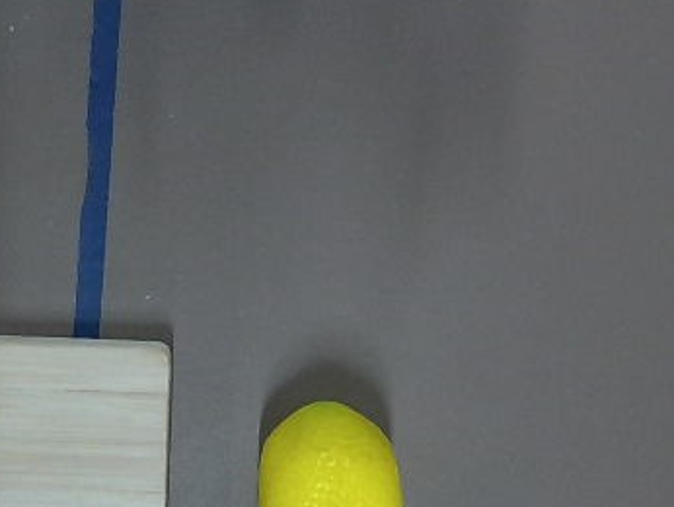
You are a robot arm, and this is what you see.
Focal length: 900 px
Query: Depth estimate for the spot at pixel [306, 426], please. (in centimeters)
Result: Approximately 31.9 cm.
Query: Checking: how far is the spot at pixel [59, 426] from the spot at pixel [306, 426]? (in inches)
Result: roughly 3.6 in
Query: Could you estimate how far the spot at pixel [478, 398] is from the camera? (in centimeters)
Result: The spot at pixel [478, 398] sits about 35.6 cm away.
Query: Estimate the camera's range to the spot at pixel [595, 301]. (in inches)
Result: The spot at pixel [595, 301] sits about 14.2 in away.
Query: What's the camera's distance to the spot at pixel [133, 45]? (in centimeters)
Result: The camera is 32.9 cm from the spot at pixel [133, 45].
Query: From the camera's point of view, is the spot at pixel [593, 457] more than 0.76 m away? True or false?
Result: False.
